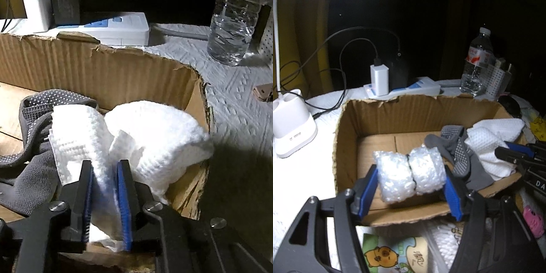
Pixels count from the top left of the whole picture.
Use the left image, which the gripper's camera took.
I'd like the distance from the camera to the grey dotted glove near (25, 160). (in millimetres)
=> Approximately 141 millimetres.
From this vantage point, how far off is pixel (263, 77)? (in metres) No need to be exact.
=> Maybe 0.27 metres.
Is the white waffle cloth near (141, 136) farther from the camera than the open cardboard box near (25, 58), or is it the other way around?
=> the open cardboard box
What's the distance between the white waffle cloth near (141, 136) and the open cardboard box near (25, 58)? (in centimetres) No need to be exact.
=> Estimated: 14 centimetres.
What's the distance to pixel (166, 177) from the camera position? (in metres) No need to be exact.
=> It's 0.12 metres away.
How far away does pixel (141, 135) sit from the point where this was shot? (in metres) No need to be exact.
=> 0.12 metres from the camera.
